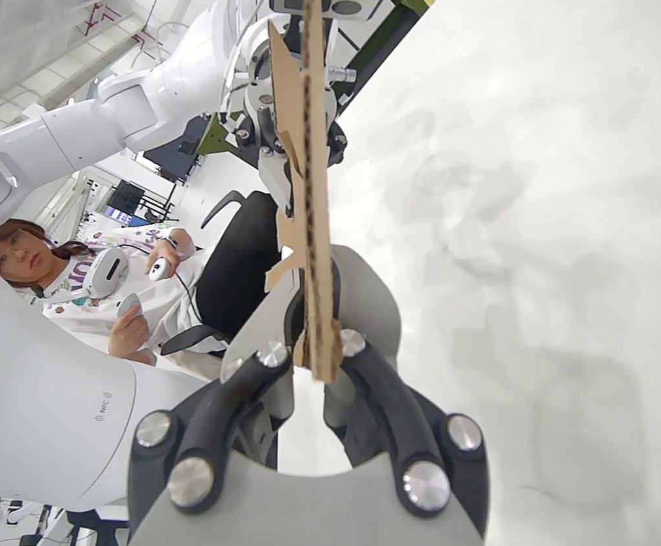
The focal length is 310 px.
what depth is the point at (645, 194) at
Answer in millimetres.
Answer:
190 mm
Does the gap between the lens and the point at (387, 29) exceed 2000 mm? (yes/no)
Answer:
No
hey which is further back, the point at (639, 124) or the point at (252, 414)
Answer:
The point at (639, 124)
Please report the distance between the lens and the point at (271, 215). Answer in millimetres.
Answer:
746 mm
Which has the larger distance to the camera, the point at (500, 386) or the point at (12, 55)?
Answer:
The point at (12, 55)
